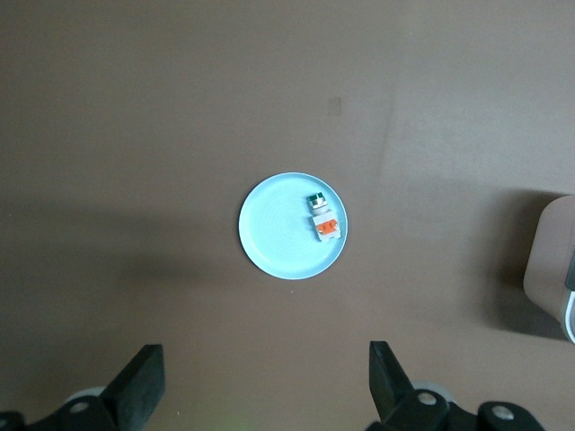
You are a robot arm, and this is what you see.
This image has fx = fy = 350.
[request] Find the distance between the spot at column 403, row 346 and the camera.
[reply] 0.633 meters
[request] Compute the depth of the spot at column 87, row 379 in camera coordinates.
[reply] 0.658 meters
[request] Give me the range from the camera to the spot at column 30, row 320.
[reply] 0.644 meters
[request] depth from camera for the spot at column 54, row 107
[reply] 0.587 meters
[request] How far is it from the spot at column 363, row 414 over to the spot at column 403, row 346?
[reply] 0.156 meters
